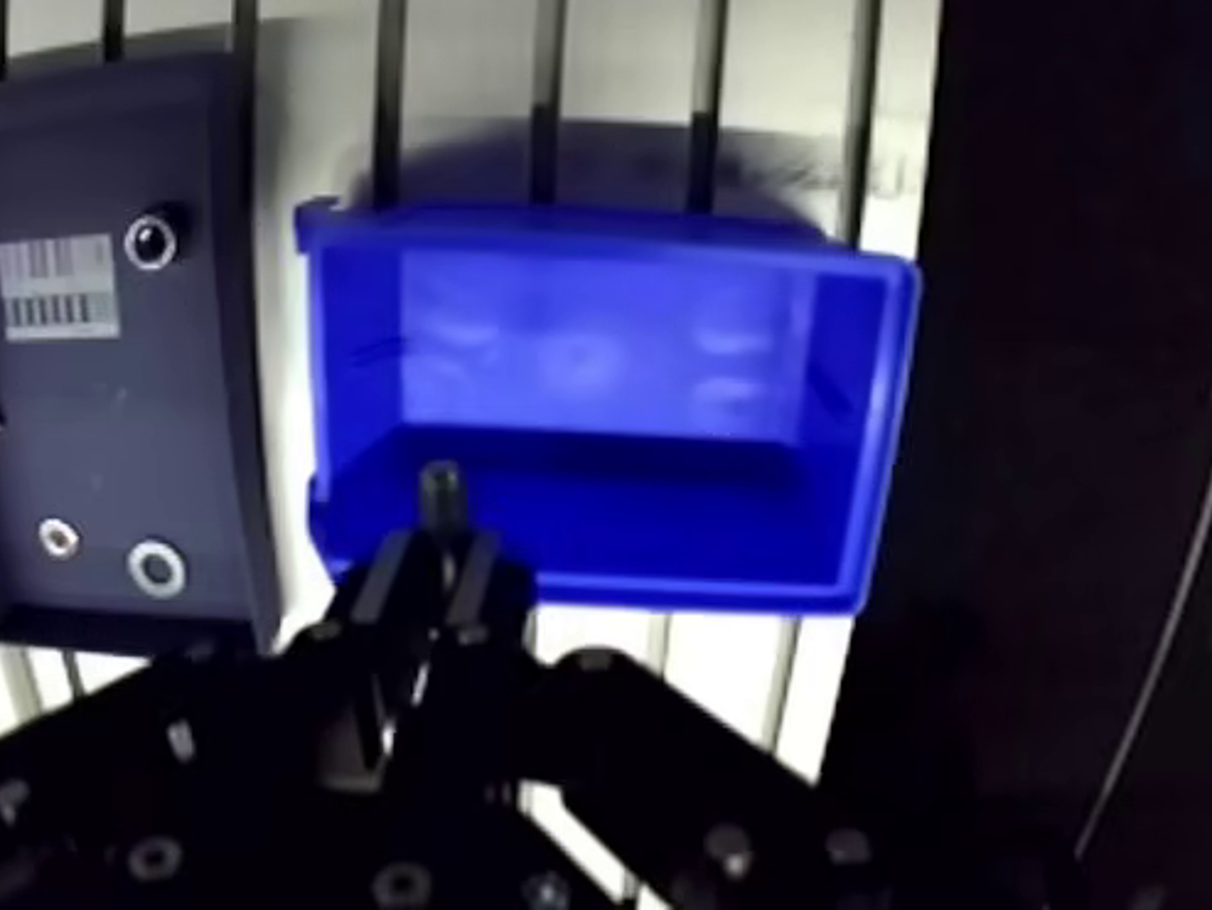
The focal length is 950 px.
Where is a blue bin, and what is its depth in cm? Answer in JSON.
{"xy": [645, 362], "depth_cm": 31.1}
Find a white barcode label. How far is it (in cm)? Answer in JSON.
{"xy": [60, 293], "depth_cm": 28.6}
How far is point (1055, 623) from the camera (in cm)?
148.8
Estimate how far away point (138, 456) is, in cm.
31.1
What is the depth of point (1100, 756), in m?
1.620
